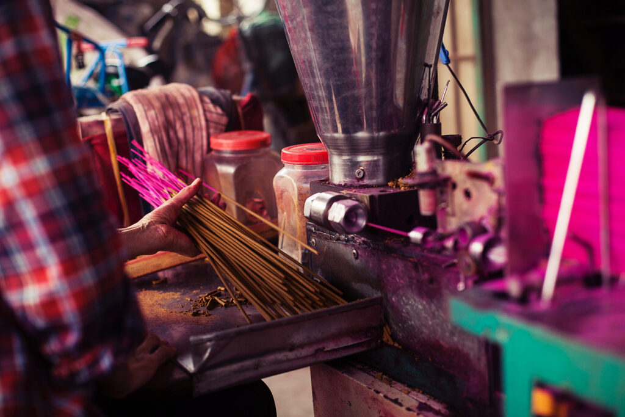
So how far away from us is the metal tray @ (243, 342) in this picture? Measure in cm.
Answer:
101.5 centimetres.
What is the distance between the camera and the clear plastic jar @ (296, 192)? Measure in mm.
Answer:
1309 millimetres.
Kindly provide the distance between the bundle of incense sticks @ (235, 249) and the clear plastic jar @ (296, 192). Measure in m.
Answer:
0.158 metres.
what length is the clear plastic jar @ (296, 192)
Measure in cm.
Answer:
17.4 centimetres.
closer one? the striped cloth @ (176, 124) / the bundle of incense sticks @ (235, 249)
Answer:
The bundle of incense sticks.
